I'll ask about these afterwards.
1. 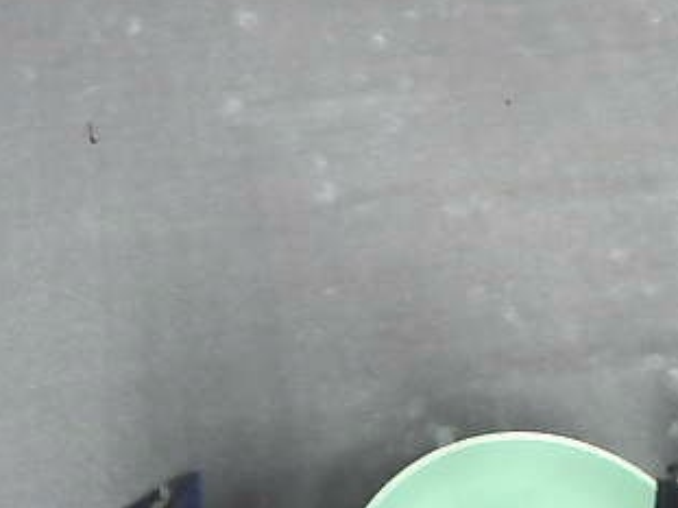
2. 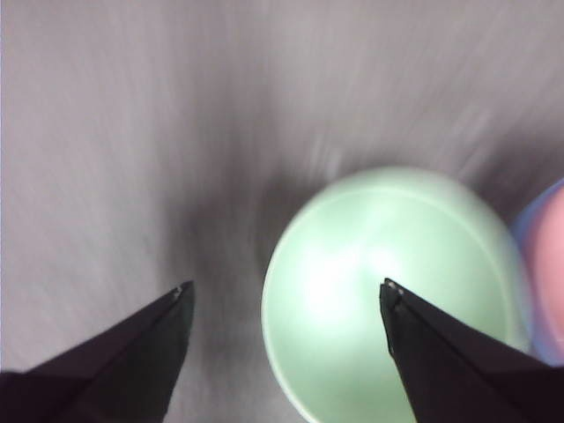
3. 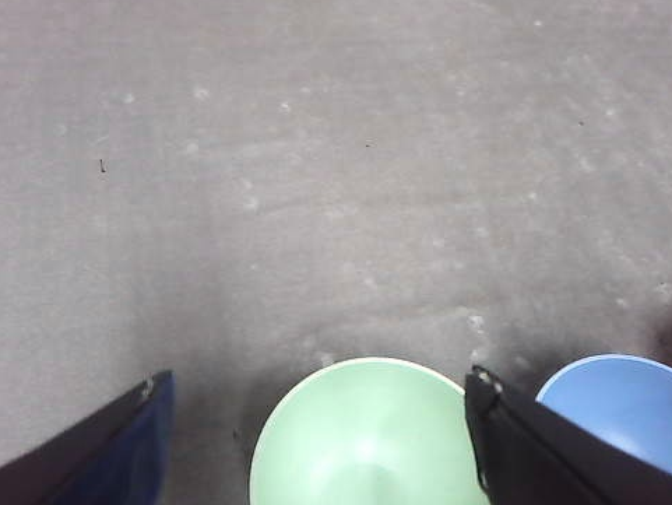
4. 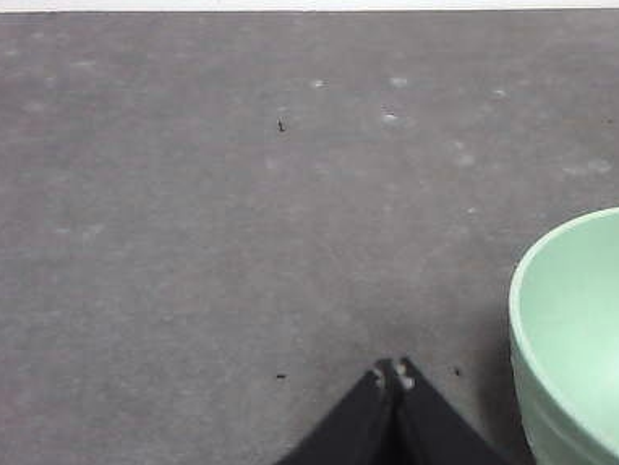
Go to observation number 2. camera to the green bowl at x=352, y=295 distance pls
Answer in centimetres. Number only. 28.8
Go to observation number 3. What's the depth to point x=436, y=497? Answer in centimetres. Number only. 39.4
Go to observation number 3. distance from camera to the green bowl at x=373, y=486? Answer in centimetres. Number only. 40.7
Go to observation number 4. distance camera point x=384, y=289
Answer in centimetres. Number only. 35.6
